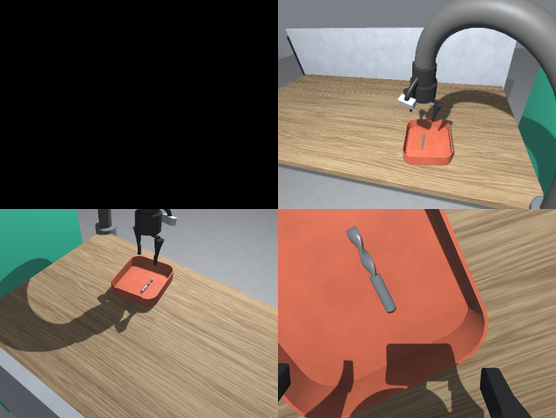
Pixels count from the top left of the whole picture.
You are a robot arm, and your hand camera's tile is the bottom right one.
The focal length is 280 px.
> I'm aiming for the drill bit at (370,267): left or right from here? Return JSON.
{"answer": "left"}
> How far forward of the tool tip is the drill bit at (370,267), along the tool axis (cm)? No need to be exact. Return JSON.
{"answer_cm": 11}
